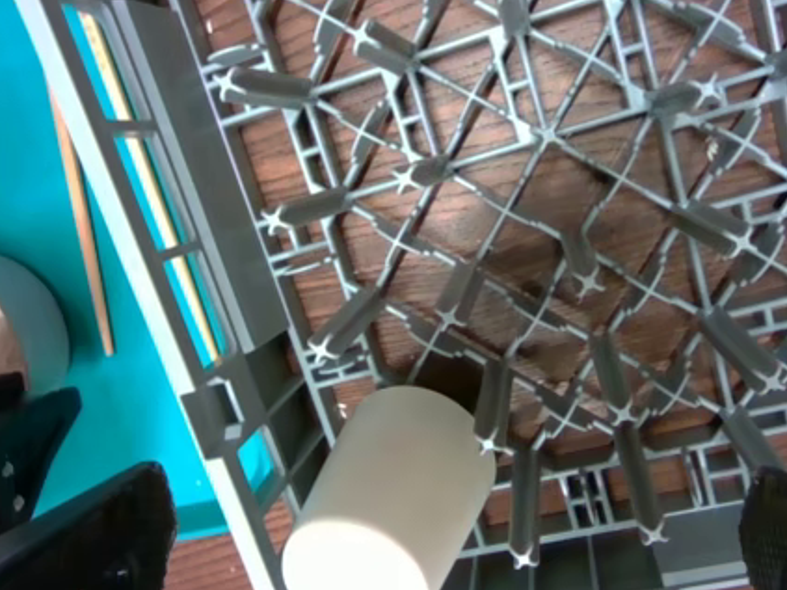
Question: Vertical offset of the white cup at <395, 501> w.r.t. gripper axis, gripper frame.
1. 9.6 centimetres down
2. 9.6 centimetres up
Answer: 1

Question: What's the horizontal offset of the white cup at <395, 501> from the tool tip in this view?
1. 2.2 centimetres to the right
2. 2.2 centimetres to the left
Answer: 2

Question: How far are you from the grey dish rack at <611, 224>? Measure from the fingertips.
1. 35.6 centimetres
2. 22.1 centimetres
Answer: 2

Question: how far do the fingers have to go forward to get to the white cup at <395, 501>
1. 94.9 centimetres
2. 20.4 centimetres
3. 44.0 centimetres
4. 9.5 centimetres
Answer: 4

